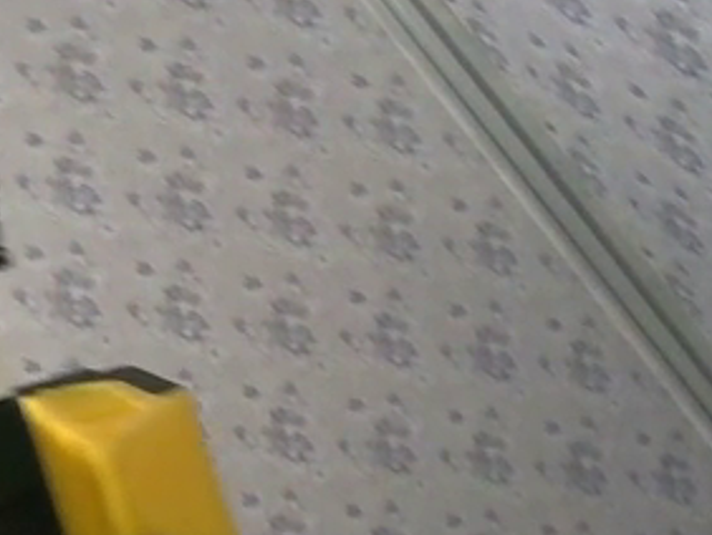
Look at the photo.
[request] How far is the point at 430,190 from me, looking through this camera (cm)?
[reply] about 84.3 cm
[request] distance from camera to the point at 400,8 (cm)?
[reply] about 83.0 cm
[request] Is the camera more than 60 cm away from the point at 342,410?
[reply] yes
[request] Depth reading at the point at 233,157 (cm)?
[reply] about 79.4 cm
[request] Please compute the straight-line distance between the point at 430,190 and the point at 342,410. In cm, please.
[reply] about 19.4 cm
[request] What depth would a depth sensor at the camera report for the point at 453,402 (cm)?
[reply] about 83.5 cm
[request] Determine the distance from the point at 233,157 to the point at 546,405. In cm, please.
[reply] about 33.4 cm
[request] Need depth of the point at 546,405 from the camera. In cm, please.
[reply] about 86.1 cm
